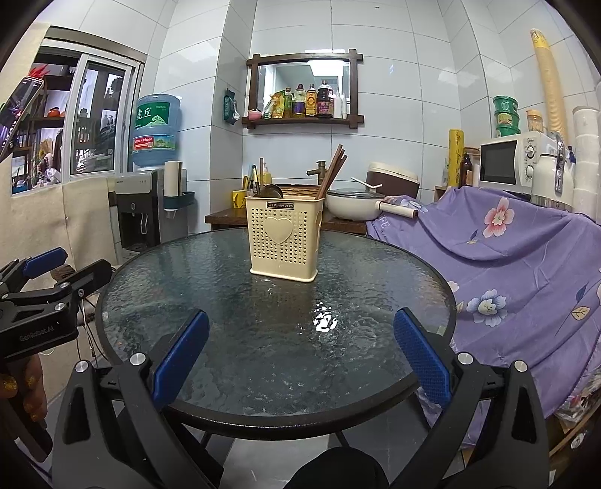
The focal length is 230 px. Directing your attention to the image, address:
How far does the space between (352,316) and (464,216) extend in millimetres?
844

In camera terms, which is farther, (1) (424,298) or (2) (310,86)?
(2) (310,86)

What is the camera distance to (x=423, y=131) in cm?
120.4

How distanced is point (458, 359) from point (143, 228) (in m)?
1.259

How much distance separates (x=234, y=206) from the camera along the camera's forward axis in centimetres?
137.1

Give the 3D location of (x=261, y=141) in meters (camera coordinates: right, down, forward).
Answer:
(-0.253, -0.670, 1.416)

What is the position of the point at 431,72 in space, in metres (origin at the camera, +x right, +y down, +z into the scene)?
(0.893, -1.149, 1.055)

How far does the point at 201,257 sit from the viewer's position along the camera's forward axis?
558 millimetres

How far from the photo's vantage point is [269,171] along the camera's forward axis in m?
1.461

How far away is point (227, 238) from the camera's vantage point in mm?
727

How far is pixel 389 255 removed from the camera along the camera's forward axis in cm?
60.6

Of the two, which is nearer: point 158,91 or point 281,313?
point 281,313

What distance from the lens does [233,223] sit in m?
1.102

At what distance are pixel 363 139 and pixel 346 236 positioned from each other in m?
0.834

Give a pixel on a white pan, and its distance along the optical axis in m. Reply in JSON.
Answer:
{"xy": [353, 205], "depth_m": 0.984}

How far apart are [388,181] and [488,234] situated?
0.601 metres

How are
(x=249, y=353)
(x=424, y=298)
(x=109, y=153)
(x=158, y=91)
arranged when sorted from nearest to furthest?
(x=249, y=353)
(x=424, y=298)
(x=109, y=153)
(x=158, y=91)

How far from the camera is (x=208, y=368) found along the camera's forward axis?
0.720 ft
